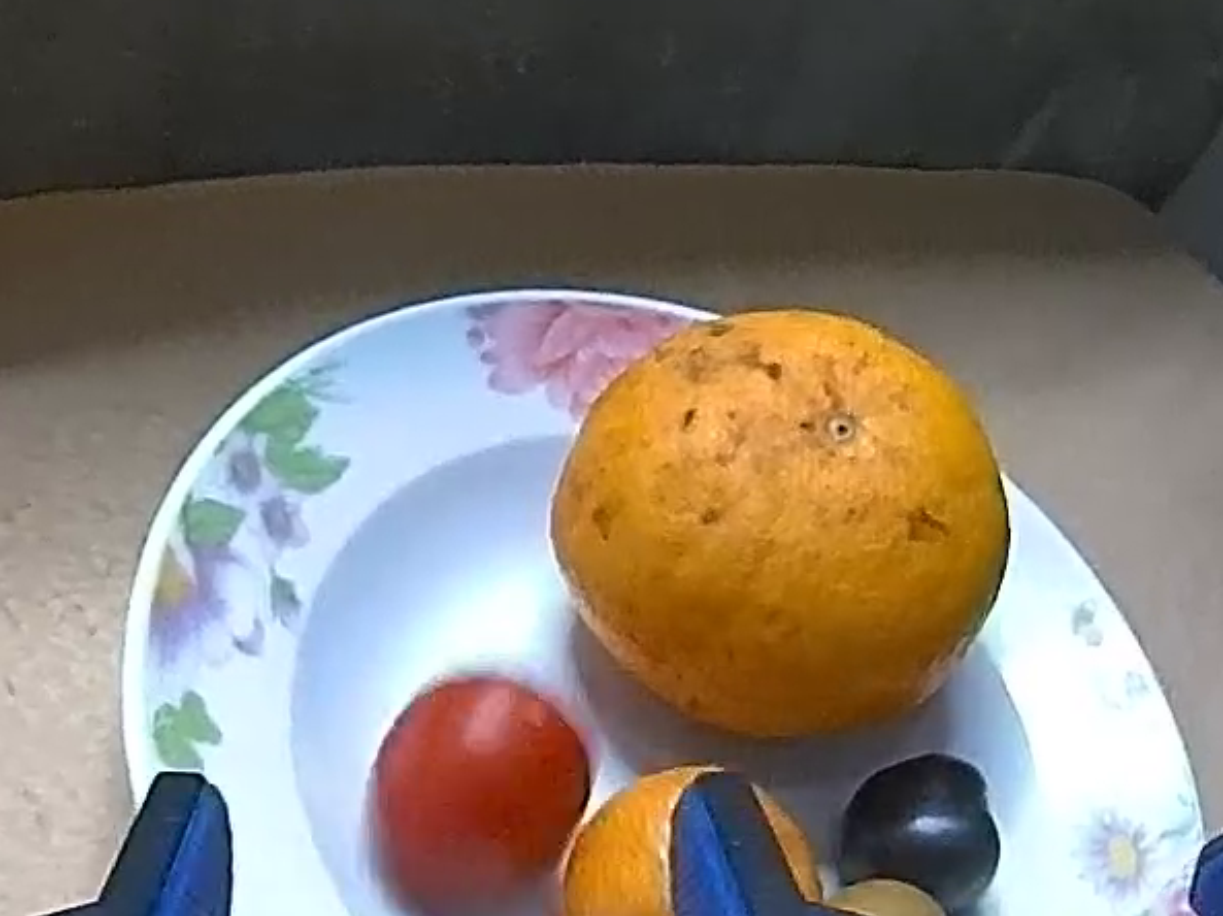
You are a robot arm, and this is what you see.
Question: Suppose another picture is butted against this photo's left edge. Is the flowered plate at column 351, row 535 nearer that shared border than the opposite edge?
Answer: yes

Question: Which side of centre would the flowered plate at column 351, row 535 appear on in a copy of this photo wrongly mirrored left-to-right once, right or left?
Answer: right

